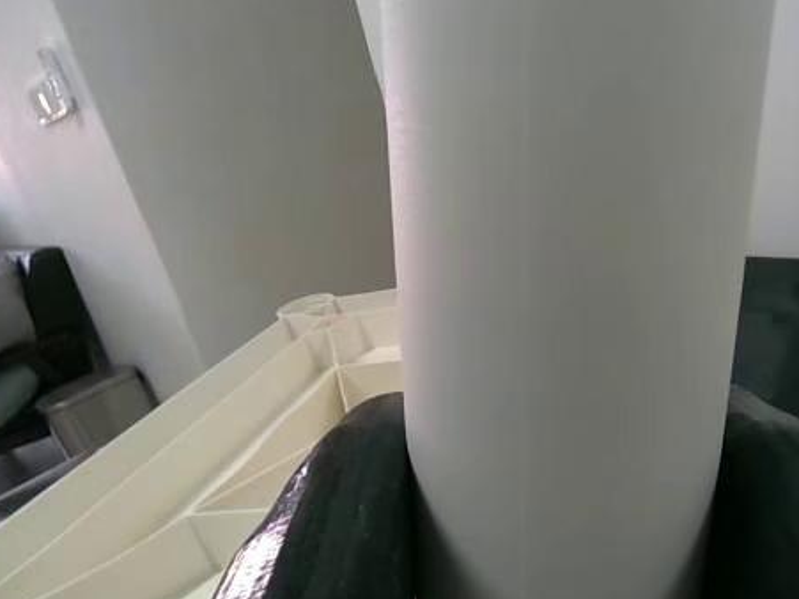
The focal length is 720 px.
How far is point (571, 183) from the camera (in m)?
0.06
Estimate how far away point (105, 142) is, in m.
0.96
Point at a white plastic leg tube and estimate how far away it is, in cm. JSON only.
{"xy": [578, 78], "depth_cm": 5.7}
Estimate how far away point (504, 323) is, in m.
0.06
